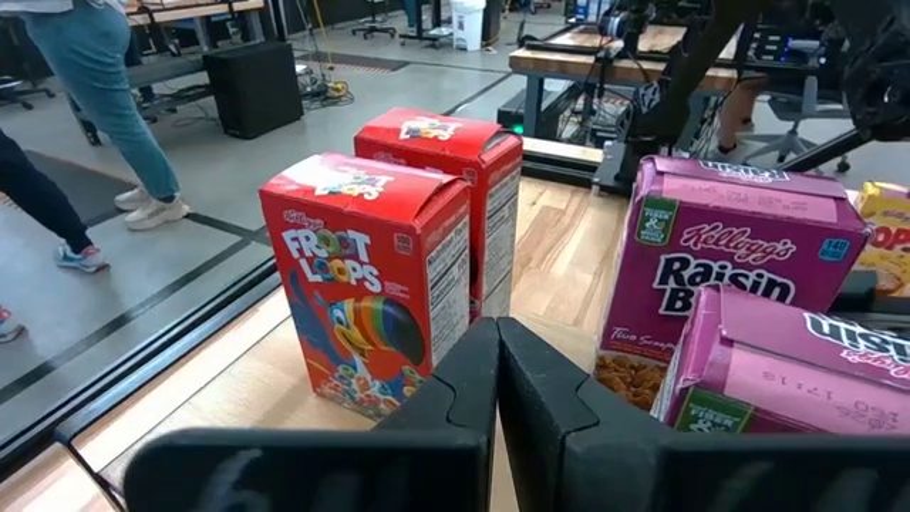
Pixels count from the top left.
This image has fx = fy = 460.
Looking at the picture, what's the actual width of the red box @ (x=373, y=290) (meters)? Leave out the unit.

0.081

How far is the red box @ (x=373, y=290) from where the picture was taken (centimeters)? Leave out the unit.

17.8

